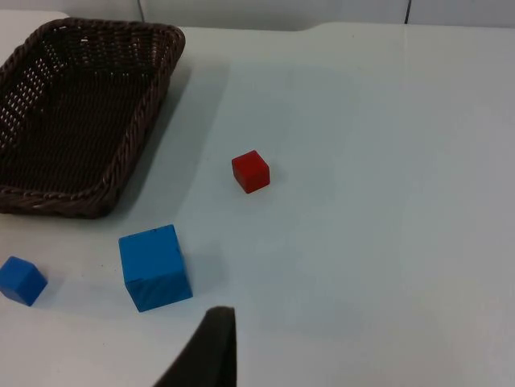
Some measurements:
Would the NumPy slice img[:, :img.shape[1] // 2] include the part of the basket seen at column 84, row 84?
A. no
B. yes
Answer: B.
Is the claim 'the block seen at column 153, row 261 is not on the right side of the photo' correct?
A. yes
B. no
Answer: A.
Is a left pan the correct fix for the block seen at column 153, row 261 being off-centre?
A. no
B. yes
Answer: B.
